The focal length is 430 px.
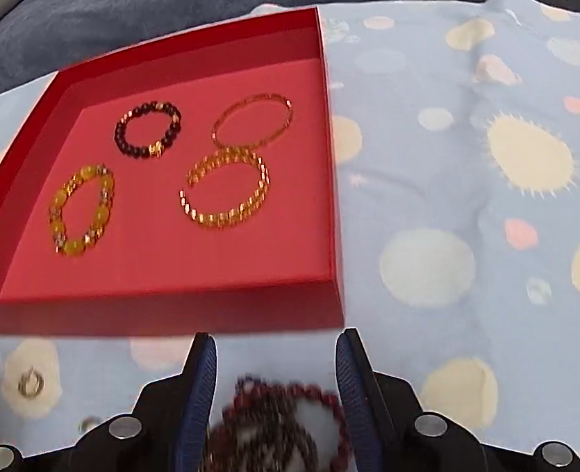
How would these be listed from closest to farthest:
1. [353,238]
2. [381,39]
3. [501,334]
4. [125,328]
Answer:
[501,334] < [125,328] < [353,238] < [381,39]

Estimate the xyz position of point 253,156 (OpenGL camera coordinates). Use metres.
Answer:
(-0.023, 0.050, -0.267)

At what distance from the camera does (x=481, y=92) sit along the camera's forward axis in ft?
0.88

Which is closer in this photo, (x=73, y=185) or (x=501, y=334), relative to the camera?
(x=501, y=334)

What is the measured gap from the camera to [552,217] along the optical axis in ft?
0.68

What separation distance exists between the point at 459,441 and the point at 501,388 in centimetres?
11.2

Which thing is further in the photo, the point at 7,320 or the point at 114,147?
the point at 114,147

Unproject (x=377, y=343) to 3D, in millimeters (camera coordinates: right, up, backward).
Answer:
(40, -49, -190)

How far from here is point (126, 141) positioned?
31.3 cm

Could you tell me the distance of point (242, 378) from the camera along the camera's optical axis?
0.628 ft

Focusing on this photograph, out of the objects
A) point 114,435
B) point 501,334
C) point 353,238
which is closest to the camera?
point 114,435

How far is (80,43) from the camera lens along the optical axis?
796 millimetres

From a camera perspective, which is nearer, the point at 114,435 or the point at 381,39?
the point at 114,435

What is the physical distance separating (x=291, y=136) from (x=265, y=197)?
5.3 centimetres

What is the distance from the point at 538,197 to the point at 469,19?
0.699 feet

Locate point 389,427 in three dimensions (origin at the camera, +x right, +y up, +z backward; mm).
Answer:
(21, -39, -80)

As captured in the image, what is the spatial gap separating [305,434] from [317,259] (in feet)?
0.29

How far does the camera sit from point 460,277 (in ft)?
0.65

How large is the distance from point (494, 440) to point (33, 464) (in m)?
0.17

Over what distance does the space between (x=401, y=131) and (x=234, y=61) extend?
0.16 m

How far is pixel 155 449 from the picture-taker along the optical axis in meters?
0.07

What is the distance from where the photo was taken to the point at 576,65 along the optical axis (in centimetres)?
28.0

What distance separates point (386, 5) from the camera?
38.4cm
